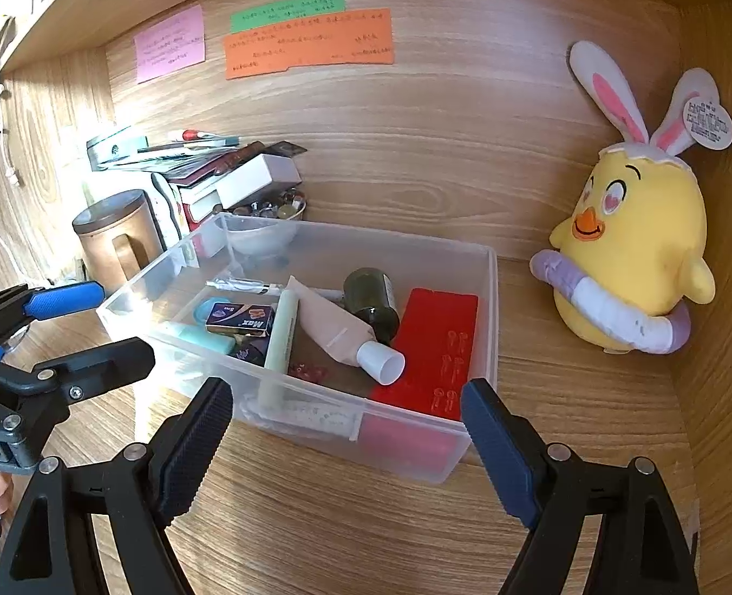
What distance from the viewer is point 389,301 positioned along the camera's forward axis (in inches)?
9.81

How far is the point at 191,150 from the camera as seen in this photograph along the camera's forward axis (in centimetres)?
29.2

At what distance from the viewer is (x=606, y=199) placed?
201 millimetres

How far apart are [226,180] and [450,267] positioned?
25.3 centimetres

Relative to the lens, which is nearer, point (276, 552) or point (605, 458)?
point (276, 552)

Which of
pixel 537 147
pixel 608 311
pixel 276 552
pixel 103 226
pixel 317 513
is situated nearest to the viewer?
pixel 276 552

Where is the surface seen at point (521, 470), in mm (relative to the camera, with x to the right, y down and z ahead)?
(39, 42, 68)

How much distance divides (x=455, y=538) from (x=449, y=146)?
13.32 inches

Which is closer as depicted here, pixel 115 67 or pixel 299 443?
pixel 299 443

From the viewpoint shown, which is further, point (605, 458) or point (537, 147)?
point (537, 147)

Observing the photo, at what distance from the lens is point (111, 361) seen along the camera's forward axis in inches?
3.87

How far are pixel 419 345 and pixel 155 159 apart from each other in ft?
1.111

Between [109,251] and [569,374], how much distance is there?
1.412 feet

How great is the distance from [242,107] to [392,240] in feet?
0.887

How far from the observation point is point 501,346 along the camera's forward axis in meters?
0.263

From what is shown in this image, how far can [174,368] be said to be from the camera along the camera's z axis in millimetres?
190

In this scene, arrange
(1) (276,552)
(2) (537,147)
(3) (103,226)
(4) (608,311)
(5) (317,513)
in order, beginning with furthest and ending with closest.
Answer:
(2) (537,147), (3) (103,226), (4) (608,311), (5) (317,513), (1) (276,552)

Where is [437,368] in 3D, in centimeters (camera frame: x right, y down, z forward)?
(4.5, 4.5, 20.6)

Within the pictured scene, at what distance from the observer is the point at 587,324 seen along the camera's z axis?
0.218 m

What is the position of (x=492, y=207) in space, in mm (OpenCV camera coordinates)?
(140, -99, 342)

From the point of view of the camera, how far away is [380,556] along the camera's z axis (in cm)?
14.0

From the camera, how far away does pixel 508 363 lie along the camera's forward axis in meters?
0.248

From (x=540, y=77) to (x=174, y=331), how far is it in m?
0.399
